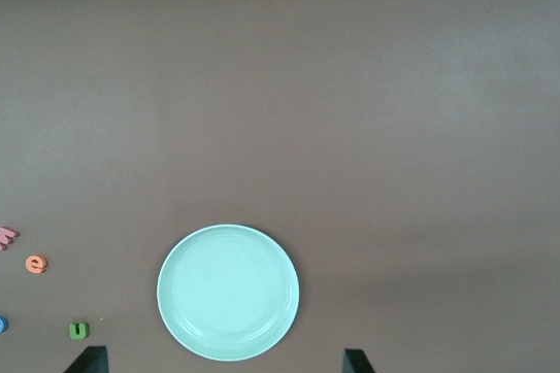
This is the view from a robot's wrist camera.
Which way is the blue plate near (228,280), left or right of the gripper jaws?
Left
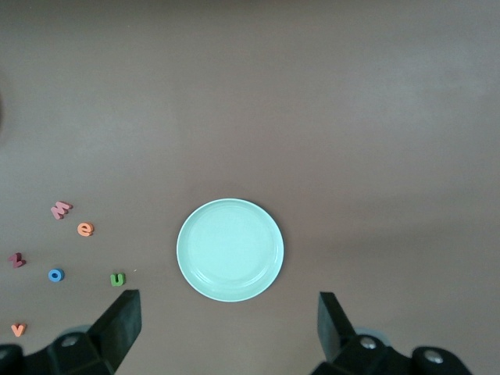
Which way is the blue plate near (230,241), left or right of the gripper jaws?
Left
